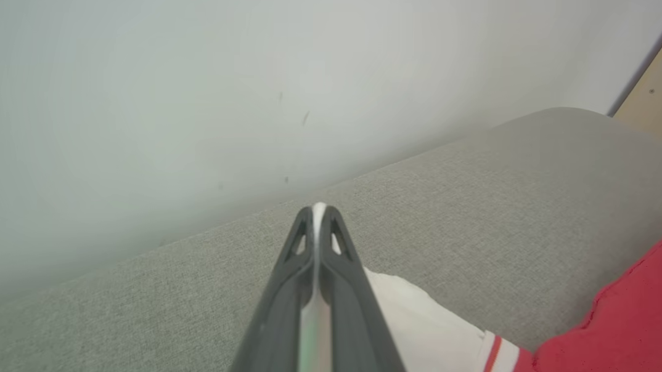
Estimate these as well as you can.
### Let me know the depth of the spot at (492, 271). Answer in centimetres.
about 24 cm

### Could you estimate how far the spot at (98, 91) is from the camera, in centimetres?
about 24 cm

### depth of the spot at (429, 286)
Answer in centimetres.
about 22 cm

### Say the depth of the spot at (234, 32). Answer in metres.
about 0.28 m

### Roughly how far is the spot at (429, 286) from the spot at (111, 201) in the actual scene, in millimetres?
about 317 mm

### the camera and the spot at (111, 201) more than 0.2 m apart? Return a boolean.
true

